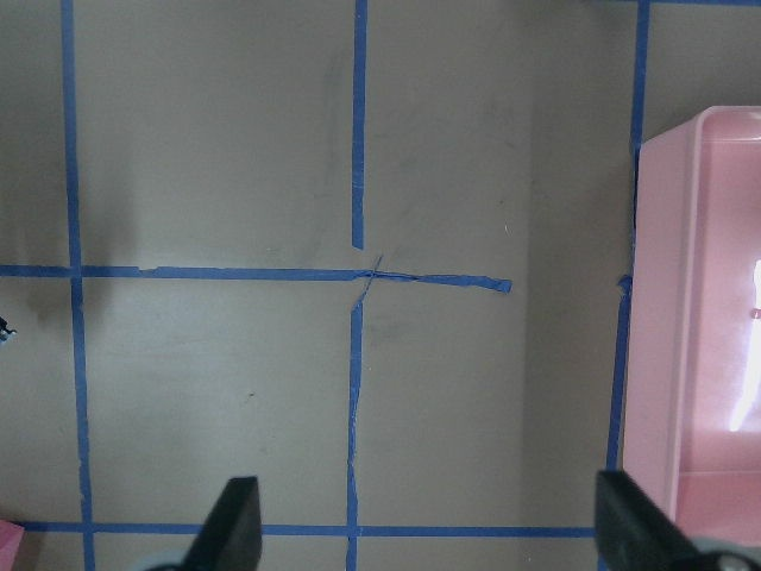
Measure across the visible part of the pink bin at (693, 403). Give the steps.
Real size ≈ 30.9 cm
Edges: (692, 120), (692, 534)
Size in the image = 534 − 120 = 414 px
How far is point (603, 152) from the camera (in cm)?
46.9
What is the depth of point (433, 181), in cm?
47.0
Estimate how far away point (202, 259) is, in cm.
47.6
